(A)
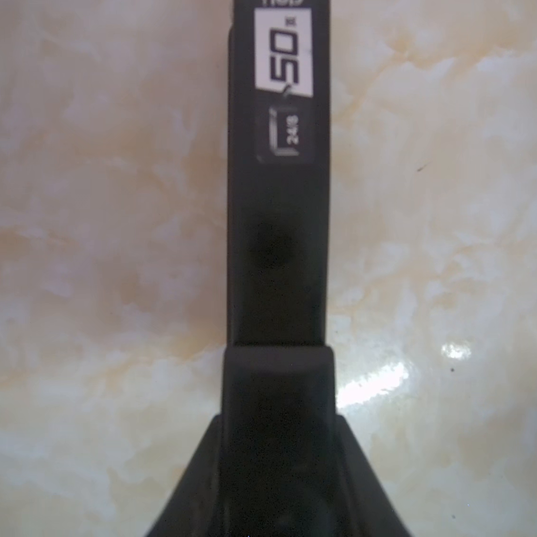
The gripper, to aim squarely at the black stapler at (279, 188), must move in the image up.
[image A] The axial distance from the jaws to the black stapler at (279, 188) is 1.0 centimeters.
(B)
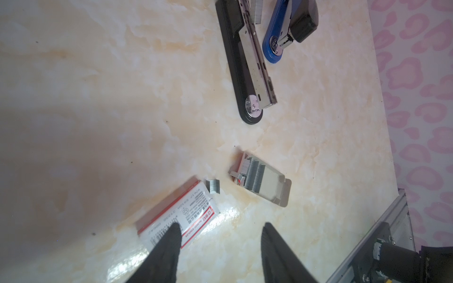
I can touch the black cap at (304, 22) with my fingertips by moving 10.6 centimeters right, 12.2 centimeters up and 17.3 centimeters forward.
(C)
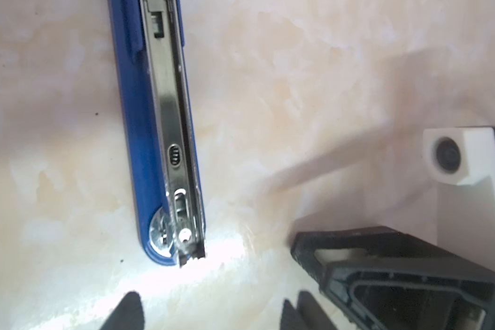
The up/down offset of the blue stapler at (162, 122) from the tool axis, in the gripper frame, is 2.6 centimeters up.
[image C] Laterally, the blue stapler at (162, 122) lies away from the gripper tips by 2.3 centimeters left.
